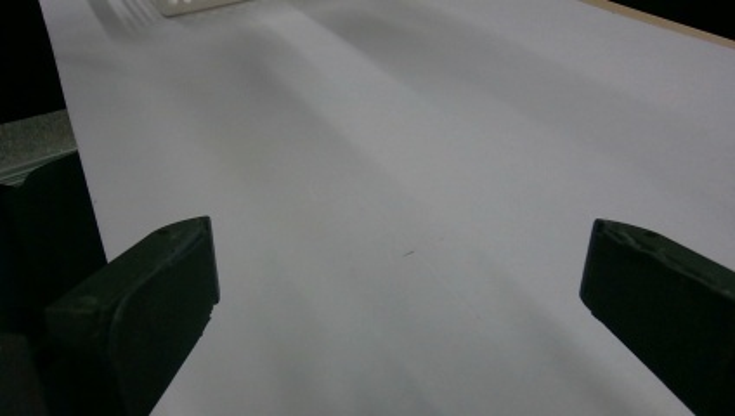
Comparing how far the spot at pixel (423, 179) and the spot at pixel (682, 80) are from the camera, the nearer is the spot at pixel (423, 179).
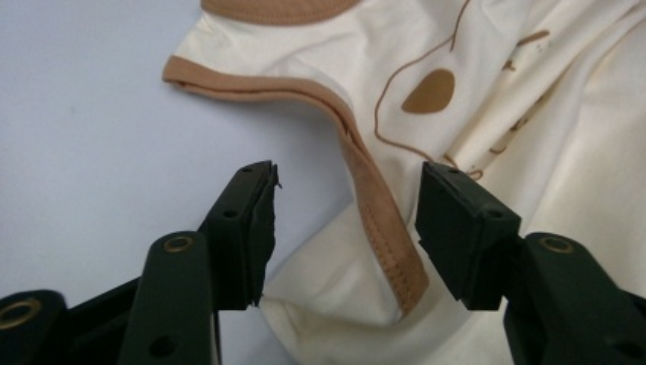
Comparing how far the spot at pixel (238, 192) and the spot at pixel (198, 222) are from the camera, the nearer is the spot at pixel (238, 192).
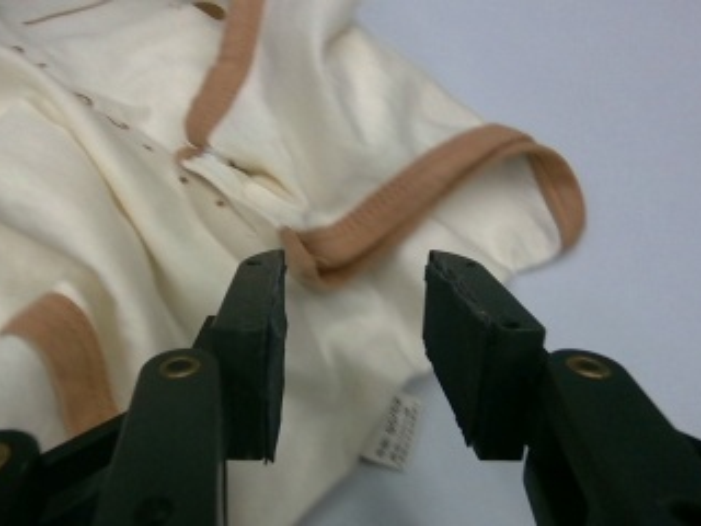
Comparing how far the spot at pixel (651, 169) and the spot at pixel (351, 187) are from the camera, the nearer is the spot at pixel (351, 187).
